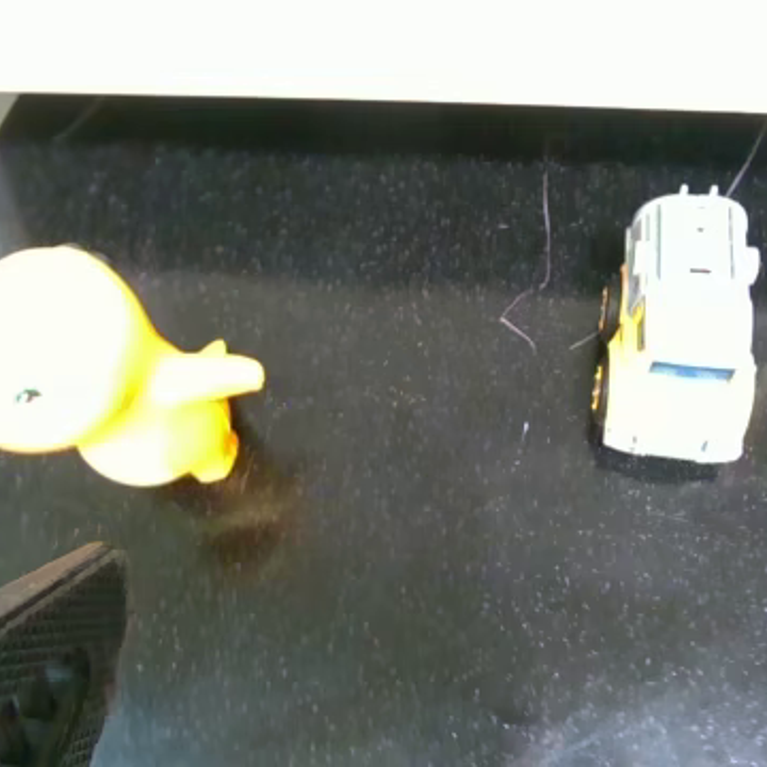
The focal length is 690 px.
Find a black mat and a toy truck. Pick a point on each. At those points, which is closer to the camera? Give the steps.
Black mat: at (384, 597), depth ~ 29.4 cm
Toy truck: at (680, 356), depth ~ 25.9 cm
Comparison: 25.9 < 29.4
Answer: toy truck
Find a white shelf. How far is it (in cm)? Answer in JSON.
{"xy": [384, 43], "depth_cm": 29.6}
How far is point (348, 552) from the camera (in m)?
0.30
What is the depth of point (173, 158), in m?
0.44
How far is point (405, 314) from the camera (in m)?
0.36
